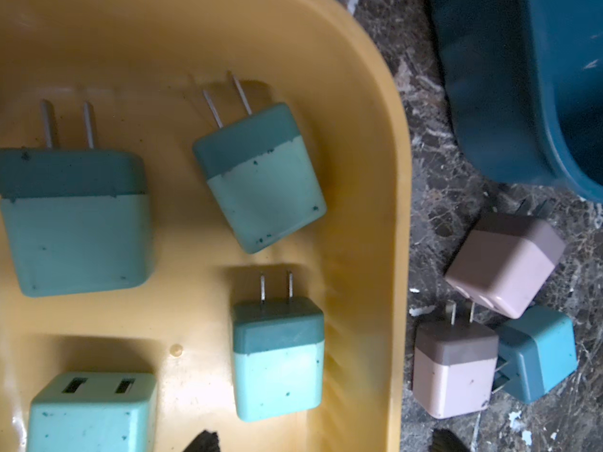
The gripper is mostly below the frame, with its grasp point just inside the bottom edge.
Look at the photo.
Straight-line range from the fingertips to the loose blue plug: six inches.
